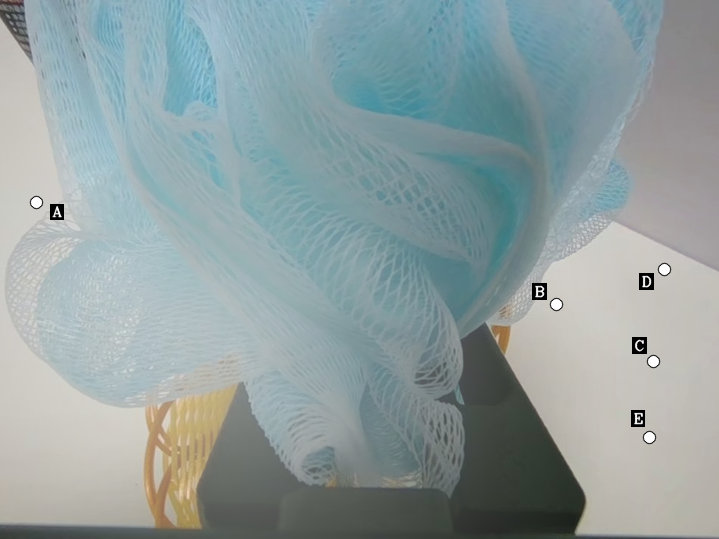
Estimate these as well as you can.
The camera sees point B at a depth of 256 millimetres.
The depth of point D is 269 millimetres.
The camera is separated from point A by 250 millimetres.
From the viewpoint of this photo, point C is 248 millimetres away.
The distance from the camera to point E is 233 millimetres.
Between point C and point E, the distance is 37 millimetres.
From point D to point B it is 64 millimetres.
